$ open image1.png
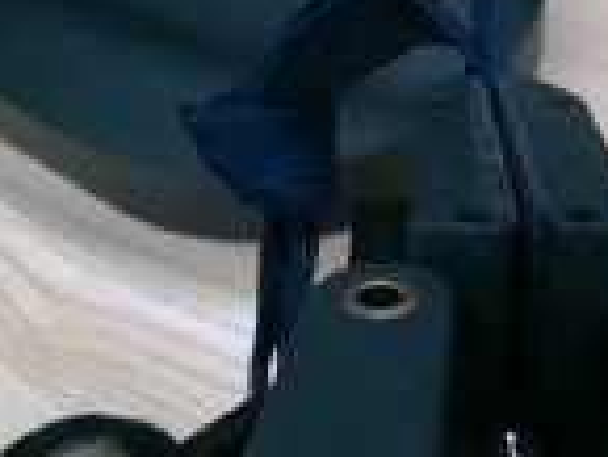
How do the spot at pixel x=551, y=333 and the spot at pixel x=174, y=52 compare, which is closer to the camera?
spot at pixel x=551, y=333
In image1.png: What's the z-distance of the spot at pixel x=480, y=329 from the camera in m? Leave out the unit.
0.079
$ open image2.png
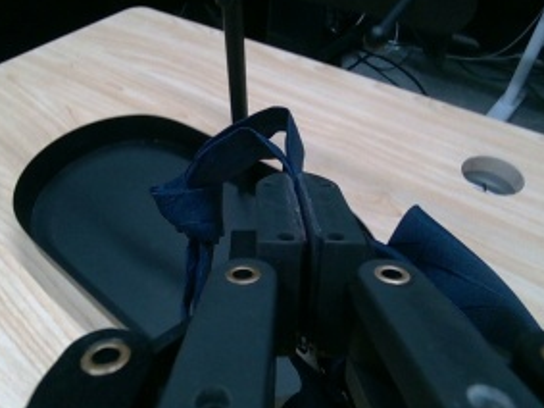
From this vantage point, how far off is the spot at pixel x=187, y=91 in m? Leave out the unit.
0.459
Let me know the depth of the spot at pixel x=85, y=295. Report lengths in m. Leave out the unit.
0.260
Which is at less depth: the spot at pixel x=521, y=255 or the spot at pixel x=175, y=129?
spot at pixel x=521, y=255
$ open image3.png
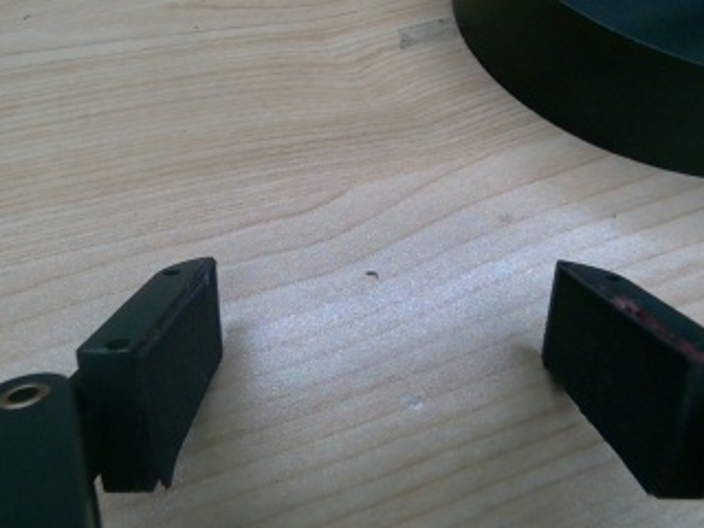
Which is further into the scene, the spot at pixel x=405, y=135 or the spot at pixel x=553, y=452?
spot at pixel x=405, y=135
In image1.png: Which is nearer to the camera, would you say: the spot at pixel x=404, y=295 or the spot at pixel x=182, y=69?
spot at pixel x=404, y=295
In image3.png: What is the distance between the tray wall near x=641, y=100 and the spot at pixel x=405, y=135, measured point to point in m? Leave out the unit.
0.062
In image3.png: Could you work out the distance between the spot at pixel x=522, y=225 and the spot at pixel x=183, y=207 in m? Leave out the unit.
0.090
